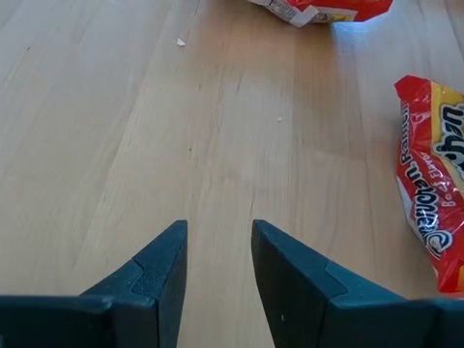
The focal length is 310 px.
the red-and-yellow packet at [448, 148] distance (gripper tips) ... 14.4 cm
